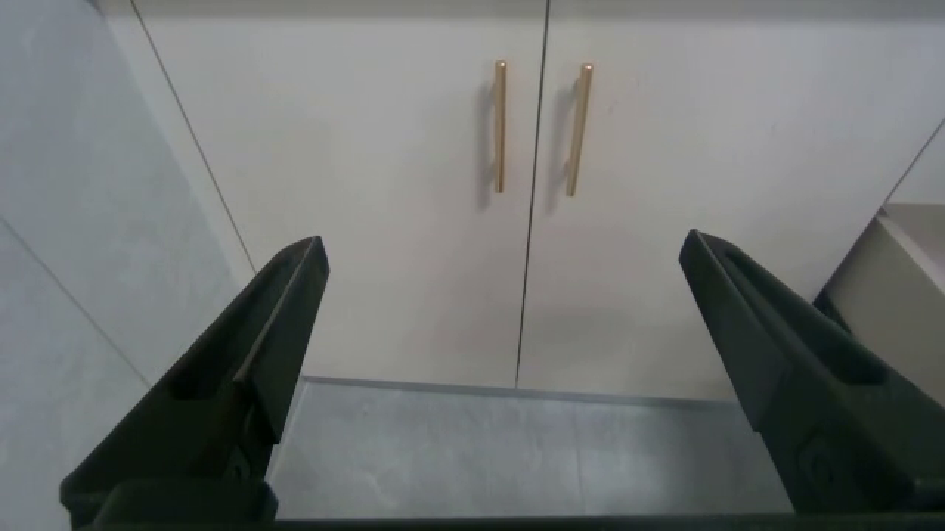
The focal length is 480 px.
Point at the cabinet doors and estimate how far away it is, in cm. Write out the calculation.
Location: (666, 221)
Opposite edges: (536, 191), (883, 201)
Apparent span = √((883 - 536)² + (201 - 191)²) = 347 px
Real span ≈ 38.2 cm
Distance from the camera = focal length · real span / apparent span = 480 · 38.2 / 347 = 52.8 cm
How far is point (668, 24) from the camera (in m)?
0.408
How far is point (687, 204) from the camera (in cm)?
54.0
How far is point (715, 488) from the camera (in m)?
0.820
